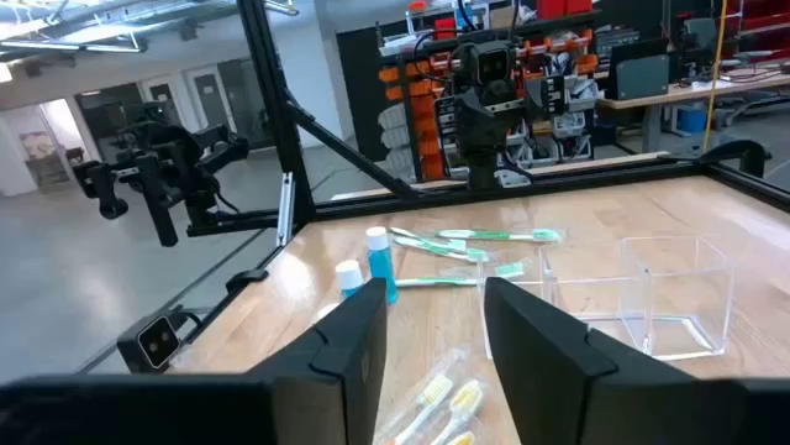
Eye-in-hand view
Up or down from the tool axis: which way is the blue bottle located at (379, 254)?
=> Go down.
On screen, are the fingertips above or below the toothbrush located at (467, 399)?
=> The fingertips appear above the toothbrush located at (467, 399) in the picture.
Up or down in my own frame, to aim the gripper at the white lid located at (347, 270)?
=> In the gripper's own frame, the vertical direction toward the white lid located at (347, 270) is down.
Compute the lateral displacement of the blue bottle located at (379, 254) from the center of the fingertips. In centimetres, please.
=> Probably 3.1 centimetres to the left.
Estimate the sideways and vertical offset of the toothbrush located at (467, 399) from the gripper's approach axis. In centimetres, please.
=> Move the gripper 4.3 centimetres to the right and 18.1 centimetres down.
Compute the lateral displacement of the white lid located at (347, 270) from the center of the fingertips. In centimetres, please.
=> Probably 5.7 centimetres to the left.
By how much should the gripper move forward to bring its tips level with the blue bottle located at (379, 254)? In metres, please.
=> Around 0.305 metres forward.
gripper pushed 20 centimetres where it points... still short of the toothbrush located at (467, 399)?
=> No.
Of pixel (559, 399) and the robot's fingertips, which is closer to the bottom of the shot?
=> Pixel (559, 399) is closer to the bottom edge than the robot's fingertips.
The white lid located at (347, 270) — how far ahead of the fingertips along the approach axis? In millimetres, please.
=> I'd say 229 millimetres.
